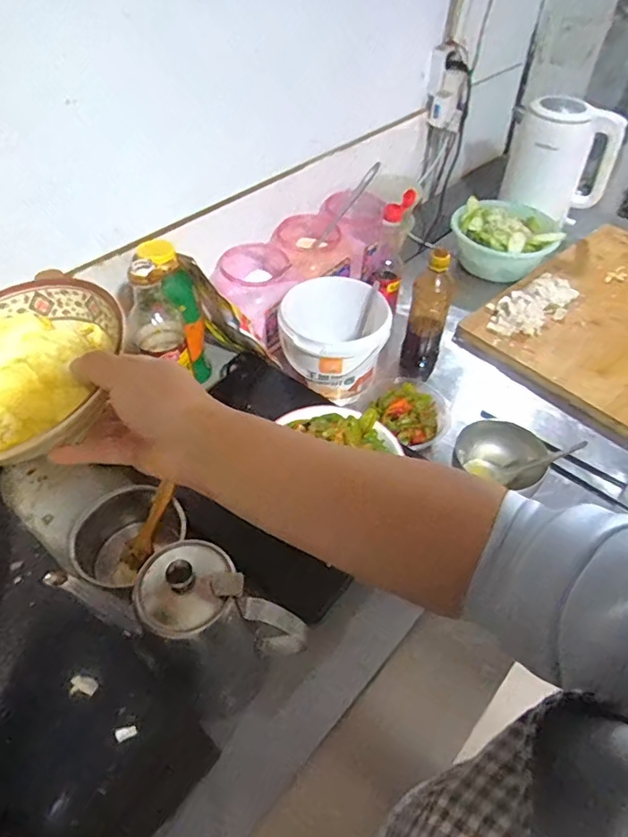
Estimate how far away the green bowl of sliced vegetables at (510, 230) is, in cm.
113.9
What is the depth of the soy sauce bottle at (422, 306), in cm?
88.0
